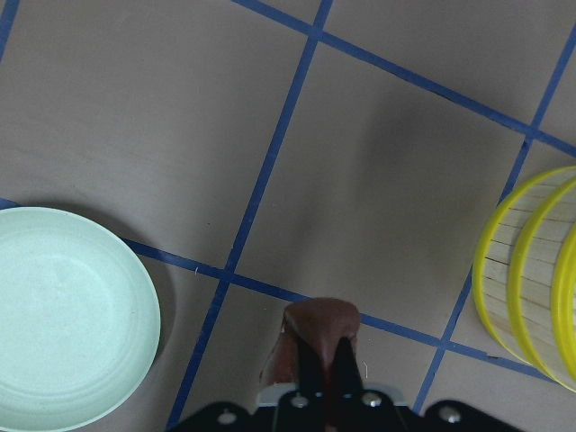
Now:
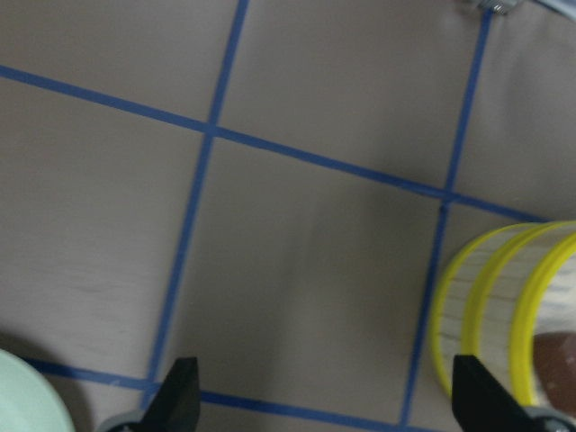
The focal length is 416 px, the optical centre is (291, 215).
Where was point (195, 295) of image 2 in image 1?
[278, 198]
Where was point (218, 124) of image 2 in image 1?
[323, 29]
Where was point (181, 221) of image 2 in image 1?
[272, 124]
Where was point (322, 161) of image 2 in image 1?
[418, 80]
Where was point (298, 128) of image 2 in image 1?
[399, 41]
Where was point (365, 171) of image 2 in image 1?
[458, 96]
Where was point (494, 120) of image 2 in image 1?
out of view
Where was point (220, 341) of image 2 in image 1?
[297, 244]
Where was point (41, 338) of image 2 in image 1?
[133, 220]
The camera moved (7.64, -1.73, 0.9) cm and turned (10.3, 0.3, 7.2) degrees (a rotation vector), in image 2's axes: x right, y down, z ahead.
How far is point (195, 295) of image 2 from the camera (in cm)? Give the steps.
Match in image 1: (278, 198)
Lens distortion: small
With the camera's turn undone = (278, 198) rotated by (-10.3, -0.3, -7.2) degrees = (278, 275)
Disparity in x = 278 − 195 = 83 px
Pixels from centre = 278 − 291 = -13 px
Depth = (focal length × move right − pixels from centre × move ahead) / disparity = (416 × 7.64 − (-13) × 0.9) / 83 = (3178.24 − (-11.7)) / 83 = 3189.94 / 83 = 38.4 cm
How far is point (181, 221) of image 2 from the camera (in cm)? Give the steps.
Match in image 1: (272, 124)
Lens distortion: small
With the camera's turn undone = (272, 124) rotated by (-10.3, -0.3, -7.2) degrees = (264, 203)
Disparity in x = 264 − 181 = 83 px
Pixels from centre = 264 − 291 = -27 px
Depth = (focal length × move right − pixels from centre × move ahead) / disparity = (416 × 7.64 − (-27) × 0.9) / 83 = (3178.24 − (-24.3)) / 83 = 3202.54 / 83 = 38.6 cm
